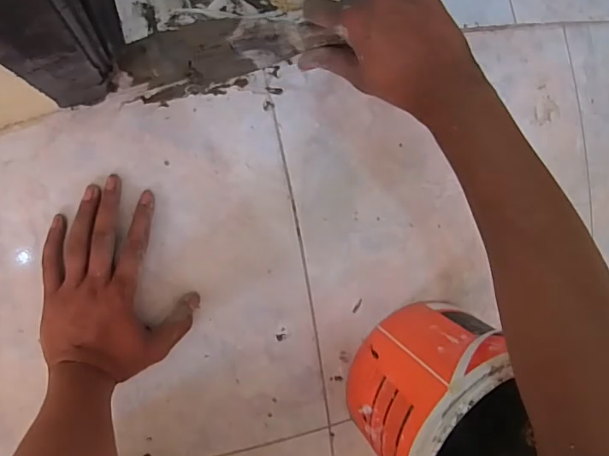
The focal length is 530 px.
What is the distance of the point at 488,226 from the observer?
331 mm

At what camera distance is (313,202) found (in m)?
0.514

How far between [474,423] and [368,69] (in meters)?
0.412

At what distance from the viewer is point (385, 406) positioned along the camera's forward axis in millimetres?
461

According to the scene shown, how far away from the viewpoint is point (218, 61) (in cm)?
44.5

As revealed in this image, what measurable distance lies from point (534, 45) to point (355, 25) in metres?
0.320

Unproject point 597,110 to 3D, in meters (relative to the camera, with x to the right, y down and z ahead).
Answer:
(0.393, -0.150, 0.606)

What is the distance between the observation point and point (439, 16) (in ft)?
1.185

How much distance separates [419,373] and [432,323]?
0.071 meters

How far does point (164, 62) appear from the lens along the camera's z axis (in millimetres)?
447

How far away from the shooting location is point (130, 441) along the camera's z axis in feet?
1.617

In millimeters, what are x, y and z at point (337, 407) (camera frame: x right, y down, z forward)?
(41, 193, 556)

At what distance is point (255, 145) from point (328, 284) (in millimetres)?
155

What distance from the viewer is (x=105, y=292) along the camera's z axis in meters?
0.436

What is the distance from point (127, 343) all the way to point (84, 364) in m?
0.043

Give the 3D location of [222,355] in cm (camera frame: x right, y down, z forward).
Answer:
(-7.9, 12.6, 50.7)

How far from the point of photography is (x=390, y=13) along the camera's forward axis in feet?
1.170
